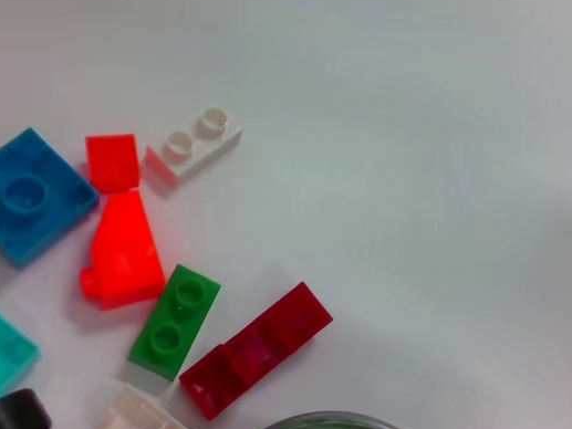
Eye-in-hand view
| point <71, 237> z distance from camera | 21.2 cm |
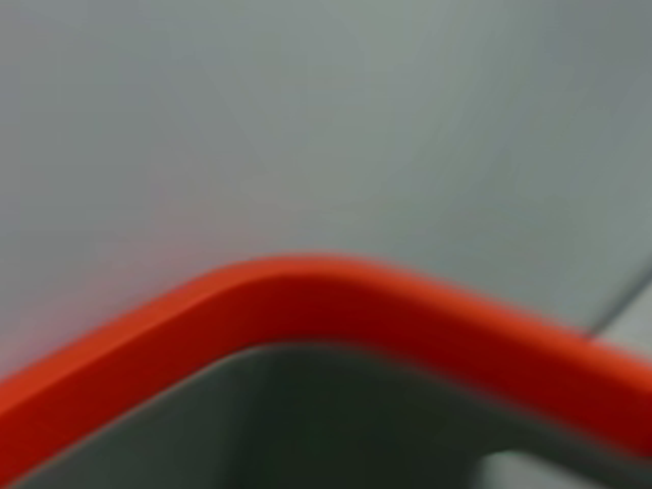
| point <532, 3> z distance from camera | 44.6 cm |
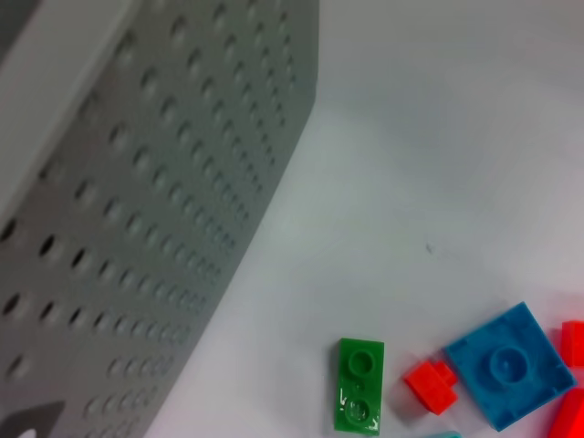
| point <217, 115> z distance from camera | 12.3 cm |
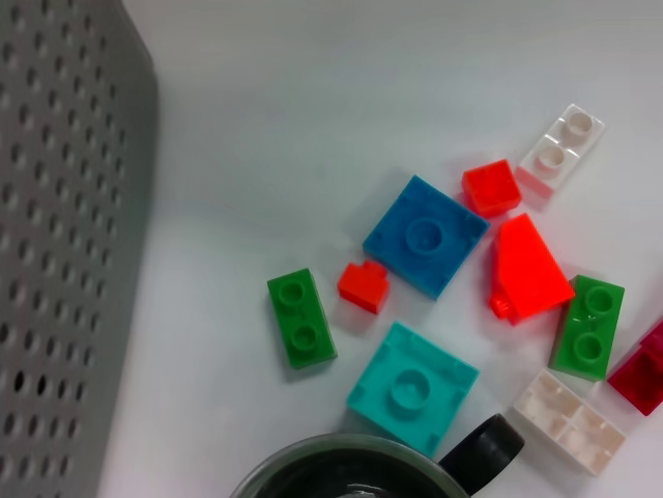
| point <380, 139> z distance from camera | 23.8 cm |
